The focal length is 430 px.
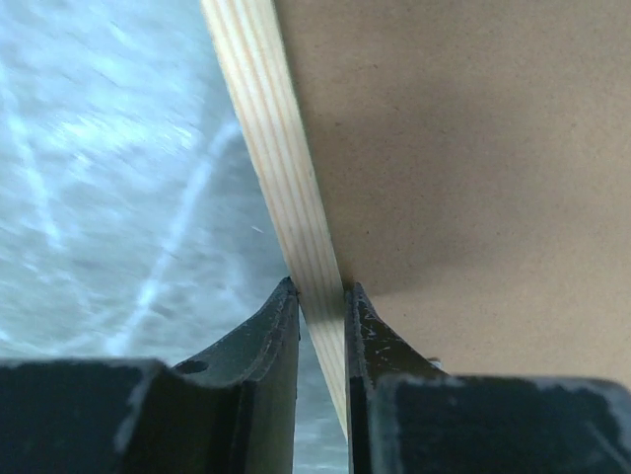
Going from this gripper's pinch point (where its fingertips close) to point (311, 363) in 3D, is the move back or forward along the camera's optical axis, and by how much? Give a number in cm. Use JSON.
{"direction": "forward", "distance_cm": 3.7}

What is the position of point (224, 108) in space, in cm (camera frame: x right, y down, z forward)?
(-2.6, -3.7, 12.5)

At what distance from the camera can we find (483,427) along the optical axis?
31mm

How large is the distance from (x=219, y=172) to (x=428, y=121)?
6.5 centimetres

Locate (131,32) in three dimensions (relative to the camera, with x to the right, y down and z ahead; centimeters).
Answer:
(-4.7, -5.3, 11.3)

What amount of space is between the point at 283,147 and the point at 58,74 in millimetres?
62

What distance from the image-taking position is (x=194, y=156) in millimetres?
132

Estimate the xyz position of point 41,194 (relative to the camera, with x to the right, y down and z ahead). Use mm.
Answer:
(-83, -13, 135)

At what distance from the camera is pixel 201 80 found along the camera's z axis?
0.394 feet

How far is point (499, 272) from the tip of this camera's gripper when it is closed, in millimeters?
65

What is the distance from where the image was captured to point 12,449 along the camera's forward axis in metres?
0.03

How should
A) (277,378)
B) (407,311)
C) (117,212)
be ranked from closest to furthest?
(277,378) < (117,212) < (407,311)

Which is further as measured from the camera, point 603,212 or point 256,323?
point 603,212

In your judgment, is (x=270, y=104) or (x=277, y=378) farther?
(x=270, y=104)

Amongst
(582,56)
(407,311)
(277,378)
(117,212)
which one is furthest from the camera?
(407,311)

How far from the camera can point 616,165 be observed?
13.2cm

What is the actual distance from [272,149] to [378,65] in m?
0.04

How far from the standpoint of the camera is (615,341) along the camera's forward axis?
181mm

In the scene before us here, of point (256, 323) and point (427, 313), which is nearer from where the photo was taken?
point (256, 323)

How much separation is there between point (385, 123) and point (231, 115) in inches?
1.77

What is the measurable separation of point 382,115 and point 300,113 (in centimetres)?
2.3

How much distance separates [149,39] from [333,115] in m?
0.05

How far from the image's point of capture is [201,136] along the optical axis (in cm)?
12.9

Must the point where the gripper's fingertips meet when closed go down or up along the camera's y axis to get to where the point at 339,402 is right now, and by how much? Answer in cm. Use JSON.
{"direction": "down", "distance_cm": 5.3}

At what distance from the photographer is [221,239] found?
0.15m

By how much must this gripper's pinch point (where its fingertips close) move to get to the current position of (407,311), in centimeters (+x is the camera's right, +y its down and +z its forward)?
(3.2, 1.0, 1.2)

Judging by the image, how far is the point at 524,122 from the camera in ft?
0.40
